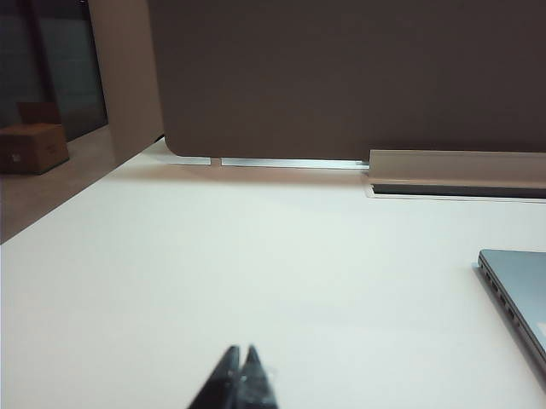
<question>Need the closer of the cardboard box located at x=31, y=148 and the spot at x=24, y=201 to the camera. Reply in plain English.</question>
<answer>Looks like the spot at x=24, y=201.</answer>
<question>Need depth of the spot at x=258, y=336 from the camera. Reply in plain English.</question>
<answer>Looks like 0.35 m.</answer>
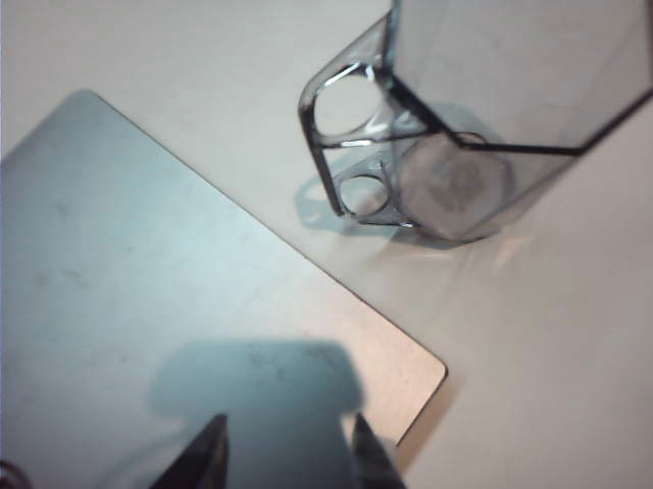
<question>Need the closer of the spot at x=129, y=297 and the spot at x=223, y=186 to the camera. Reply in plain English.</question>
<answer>Looks like the spot at x=129, y=297.</answer>
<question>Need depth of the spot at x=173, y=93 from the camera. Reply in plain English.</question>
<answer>Looks like 0.25 m.</answer>
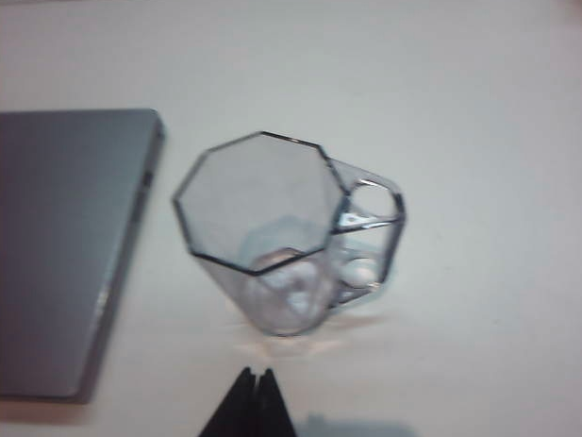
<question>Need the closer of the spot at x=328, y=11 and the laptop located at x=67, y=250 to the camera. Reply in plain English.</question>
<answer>Looks like the laptop located at x=67, y=250.</answer>
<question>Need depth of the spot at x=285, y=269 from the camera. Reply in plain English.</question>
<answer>Looks like 0.18 m.</answer>
